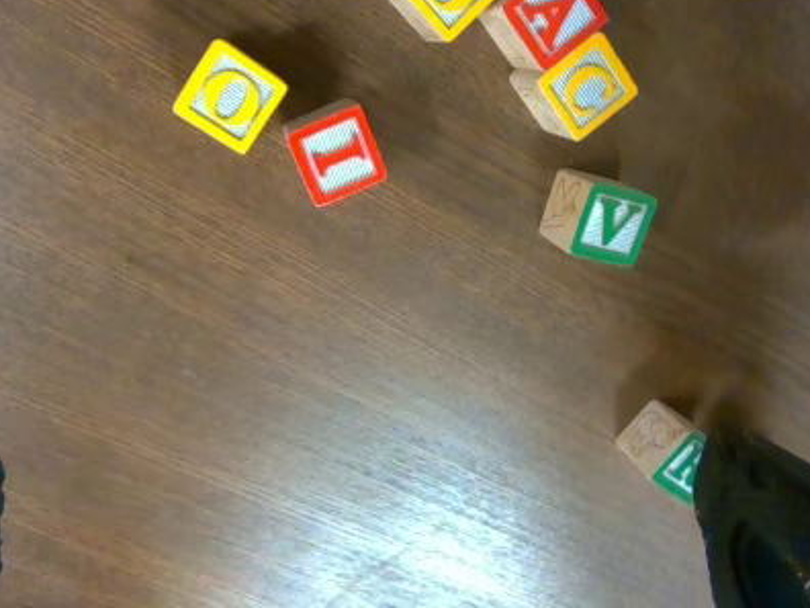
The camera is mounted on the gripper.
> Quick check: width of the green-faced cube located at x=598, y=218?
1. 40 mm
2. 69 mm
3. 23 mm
1.
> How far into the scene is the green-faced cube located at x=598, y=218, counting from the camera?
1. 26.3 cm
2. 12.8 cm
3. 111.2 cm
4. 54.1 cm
1.
